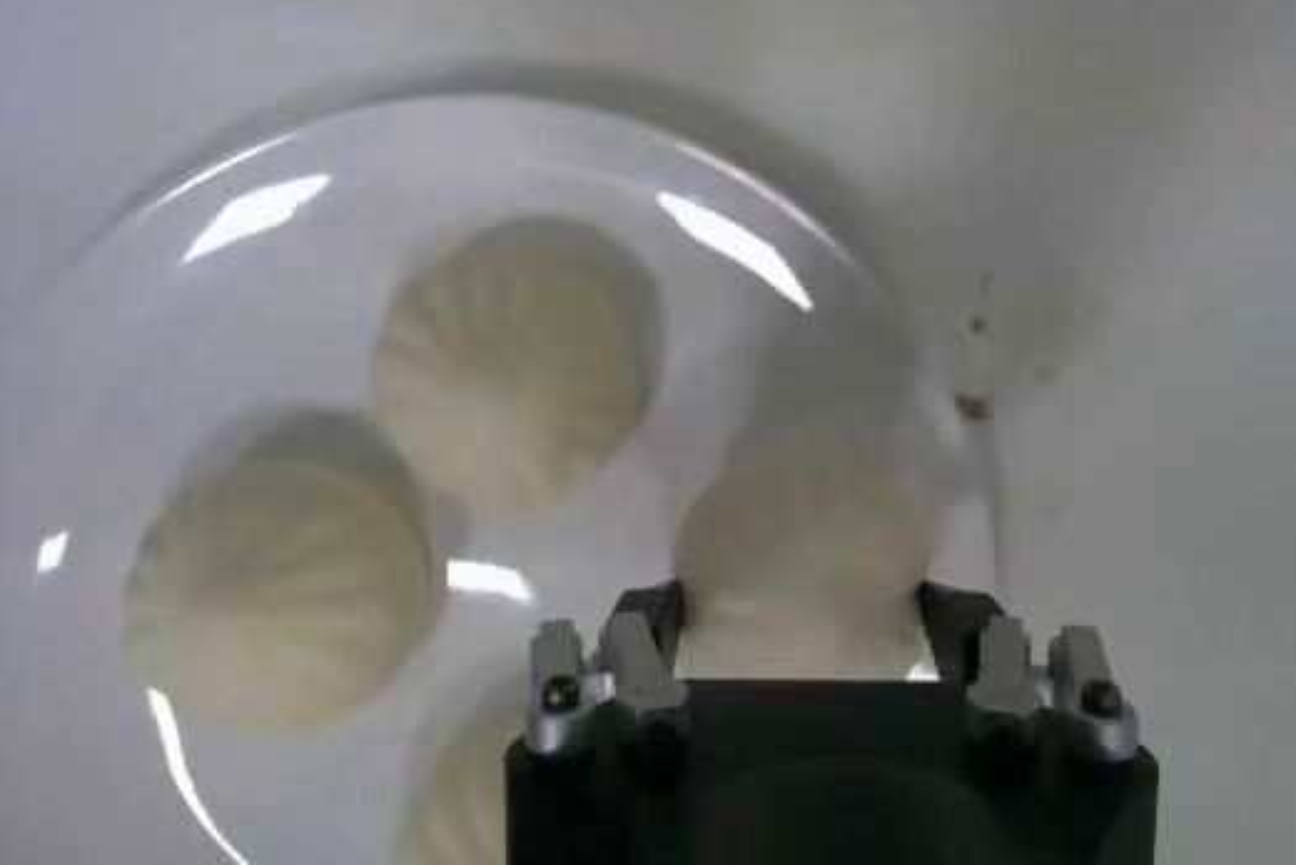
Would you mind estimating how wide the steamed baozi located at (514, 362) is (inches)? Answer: 3.6 inches
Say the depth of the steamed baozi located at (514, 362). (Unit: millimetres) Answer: 276 millimetres
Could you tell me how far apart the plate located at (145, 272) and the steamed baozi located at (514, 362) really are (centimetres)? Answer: 11.5 centimetres
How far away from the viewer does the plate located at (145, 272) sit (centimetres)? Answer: 25.4 centimetres
